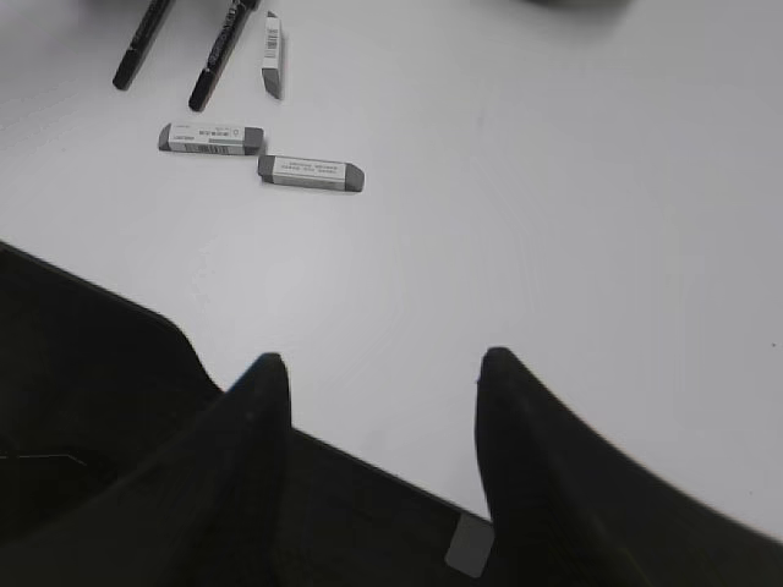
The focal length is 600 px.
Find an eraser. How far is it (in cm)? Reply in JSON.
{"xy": [275, 170], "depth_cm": 36.4}
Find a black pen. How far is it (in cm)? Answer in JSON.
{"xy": [226, 42], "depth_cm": 40.6}
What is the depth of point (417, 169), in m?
0.384
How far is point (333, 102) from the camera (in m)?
0.401
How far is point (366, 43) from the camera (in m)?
0.425
